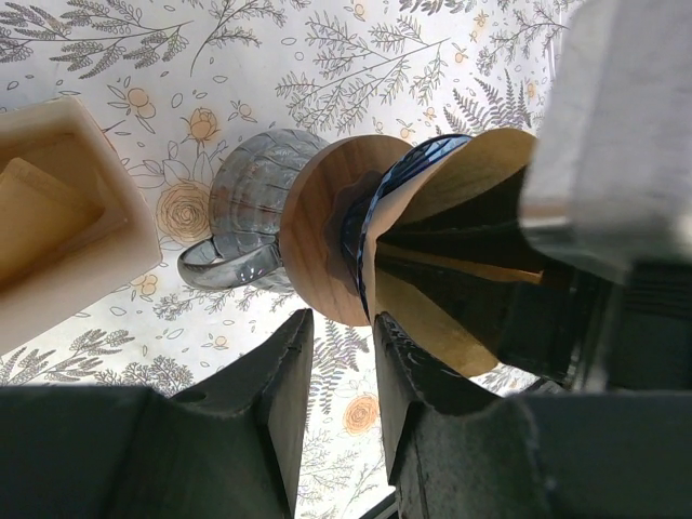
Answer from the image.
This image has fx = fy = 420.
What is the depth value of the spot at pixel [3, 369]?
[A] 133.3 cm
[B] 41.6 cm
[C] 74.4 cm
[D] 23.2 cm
D
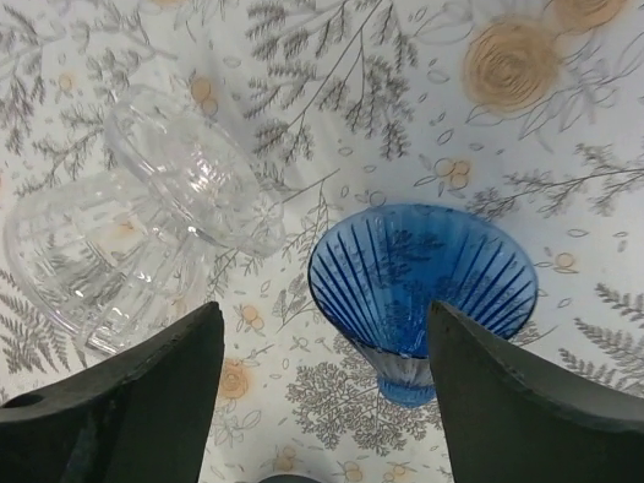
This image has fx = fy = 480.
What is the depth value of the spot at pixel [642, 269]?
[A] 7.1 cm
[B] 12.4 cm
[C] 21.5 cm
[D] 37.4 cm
C
